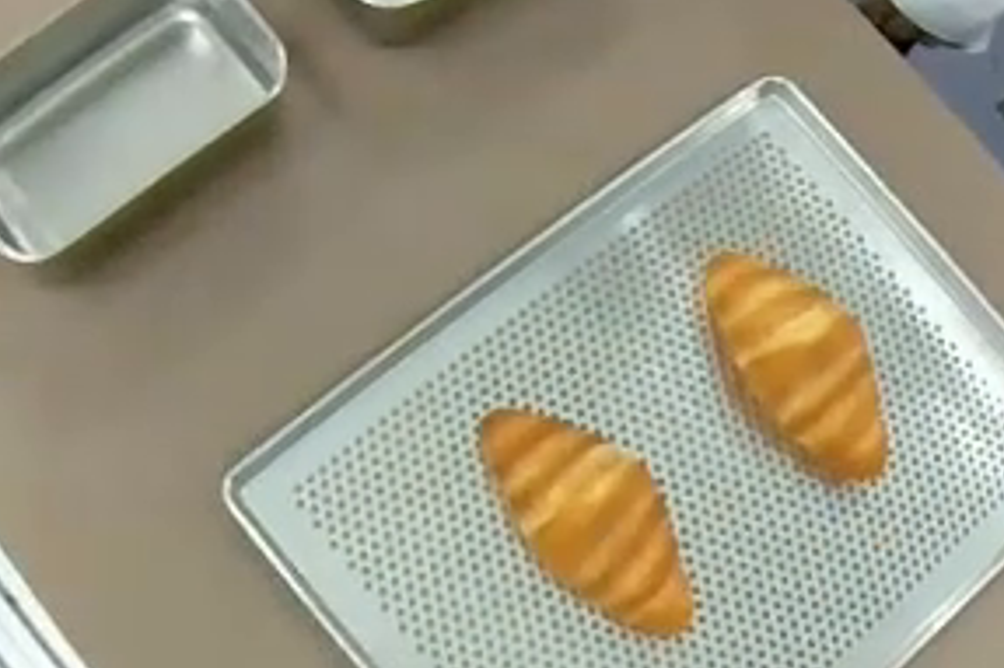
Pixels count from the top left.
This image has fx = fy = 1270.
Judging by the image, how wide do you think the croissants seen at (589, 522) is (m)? 0.072
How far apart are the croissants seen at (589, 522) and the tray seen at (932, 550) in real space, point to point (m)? 0.204
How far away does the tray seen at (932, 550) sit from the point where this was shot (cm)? 69.9
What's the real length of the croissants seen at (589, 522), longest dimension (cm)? 14.0
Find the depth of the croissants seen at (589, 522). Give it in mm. 622
